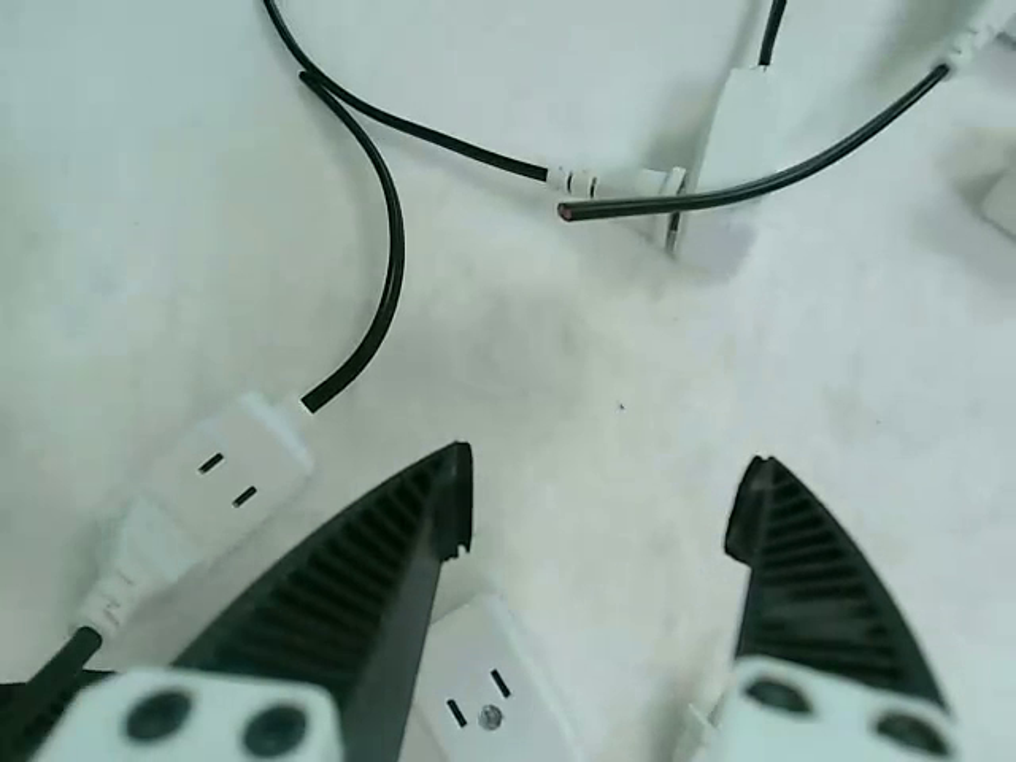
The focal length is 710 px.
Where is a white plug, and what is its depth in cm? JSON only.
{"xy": [242, 464], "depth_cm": 20.3}
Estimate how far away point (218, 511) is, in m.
0.200
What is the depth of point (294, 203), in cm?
22.3
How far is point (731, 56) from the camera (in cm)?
22.6
